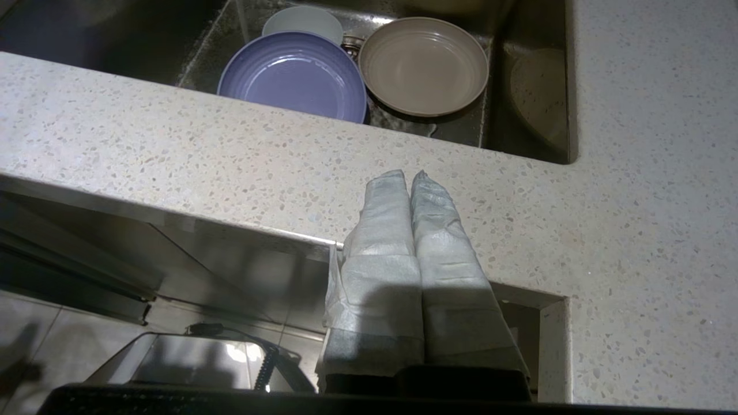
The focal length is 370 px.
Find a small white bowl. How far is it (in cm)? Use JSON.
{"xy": [302, 21], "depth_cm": 60.4}
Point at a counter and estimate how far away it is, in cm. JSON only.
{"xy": [172, 150], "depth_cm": 26.4}
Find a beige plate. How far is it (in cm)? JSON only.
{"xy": [424, 64], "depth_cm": 58.7}
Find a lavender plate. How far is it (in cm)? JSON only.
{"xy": [294, 75], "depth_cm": 51.2}
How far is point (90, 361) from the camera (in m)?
0.97
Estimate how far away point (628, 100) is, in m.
0.30
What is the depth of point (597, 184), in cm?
26.6
